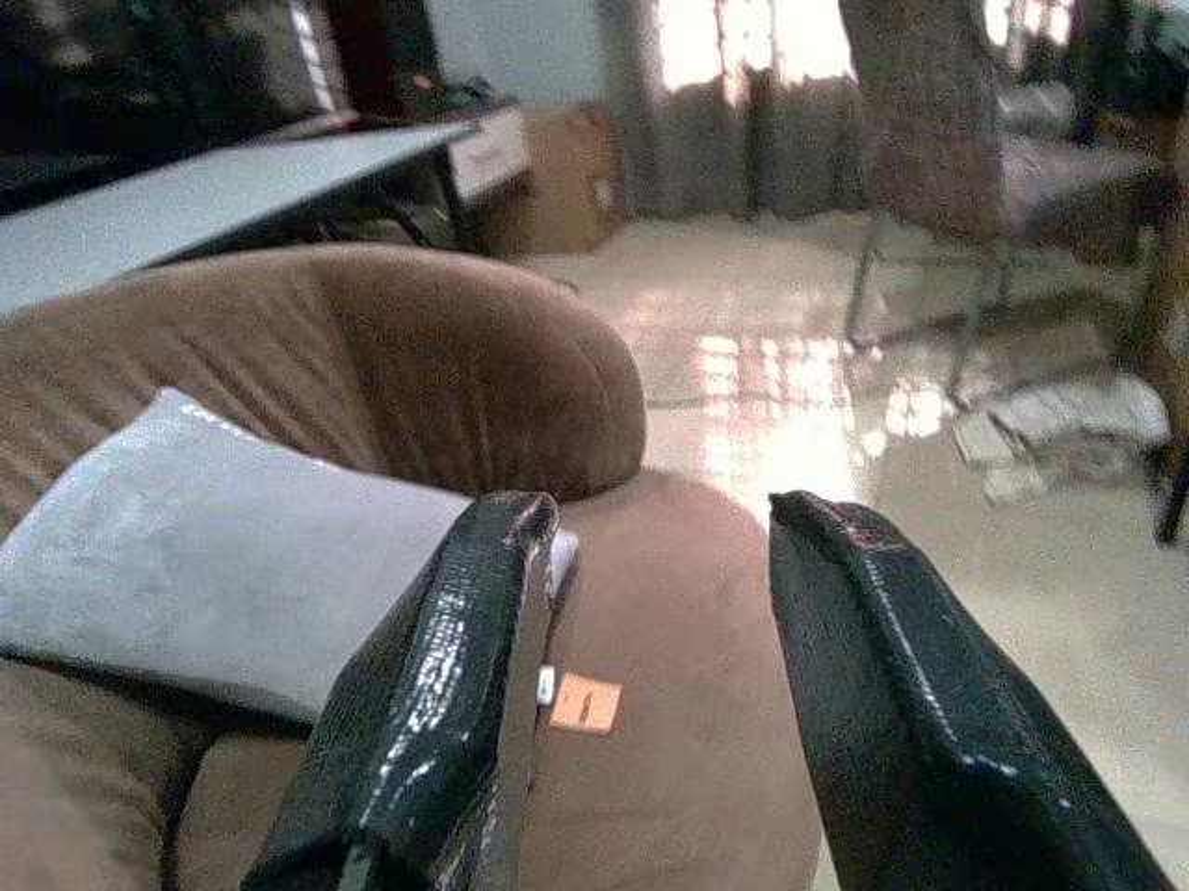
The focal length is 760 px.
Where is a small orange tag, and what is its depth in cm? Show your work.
Location: (586, 702)
Opposite edges: (558, 699), (616, 712)
Size in pixels = √((616 − 558)² + (712 − 699)²) = 59 px
Actual size ≈ 4.6 cm
Depth = focal length × actual size ÷ size in pixels = 760 × 4.6 ÷ 59 = 59.3 cm
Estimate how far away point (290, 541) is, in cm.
57.2
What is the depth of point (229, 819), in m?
0.590
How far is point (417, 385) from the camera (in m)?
0.835
